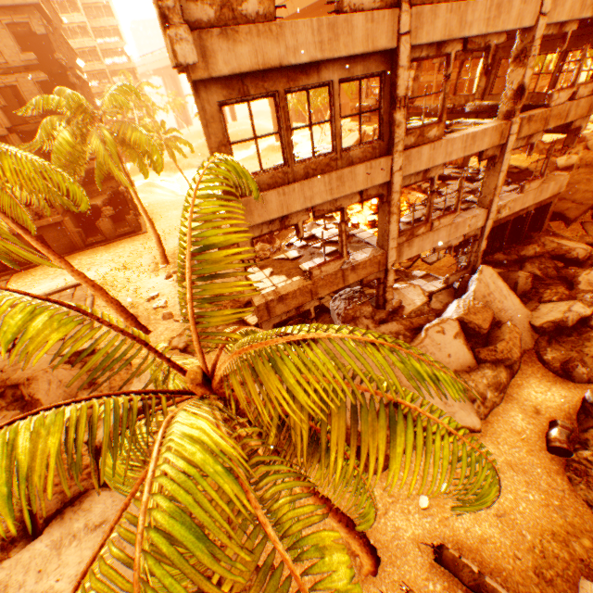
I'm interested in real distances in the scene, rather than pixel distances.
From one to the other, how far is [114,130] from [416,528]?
22.8 meters

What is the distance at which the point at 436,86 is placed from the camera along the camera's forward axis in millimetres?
41125

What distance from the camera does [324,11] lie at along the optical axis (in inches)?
1625

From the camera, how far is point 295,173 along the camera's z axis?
7.36m

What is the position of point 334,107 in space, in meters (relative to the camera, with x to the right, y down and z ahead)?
(0.89, -4.47, 7.04)

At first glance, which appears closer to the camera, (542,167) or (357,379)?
(357,379)

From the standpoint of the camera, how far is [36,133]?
85.7ft

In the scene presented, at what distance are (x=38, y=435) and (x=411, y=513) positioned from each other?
8504 millimetres

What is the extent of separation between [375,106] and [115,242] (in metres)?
23.5

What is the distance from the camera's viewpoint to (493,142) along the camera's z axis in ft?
32.3

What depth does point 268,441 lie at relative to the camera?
291 centimetres

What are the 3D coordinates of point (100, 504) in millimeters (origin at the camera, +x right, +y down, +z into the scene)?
(-5215, 5536, 7891)

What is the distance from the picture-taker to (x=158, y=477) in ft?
5.16

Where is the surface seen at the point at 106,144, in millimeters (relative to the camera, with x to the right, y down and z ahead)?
(-11168, -8940, 17391)

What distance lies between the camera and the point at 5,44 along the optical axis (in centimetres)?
1861

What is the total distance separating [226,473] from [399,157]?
29.0ft

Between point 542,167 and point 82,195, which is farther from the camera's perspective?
point 542,167

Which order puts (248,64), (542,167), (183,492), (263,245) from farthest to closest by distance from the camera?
(263,245)
(542,167)
(248,64)
(183,492)

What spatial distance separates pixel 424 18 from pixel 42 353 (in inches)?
380

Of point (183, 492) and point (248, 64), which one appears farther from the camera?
point (248, 64)

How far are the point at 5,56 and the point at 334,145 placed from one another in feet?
82.8

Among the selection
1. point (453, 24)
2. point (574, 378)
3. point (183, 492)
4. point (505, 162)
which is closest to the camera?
point (183, 492)

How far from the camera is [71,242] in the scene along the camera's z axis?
25.2 meters
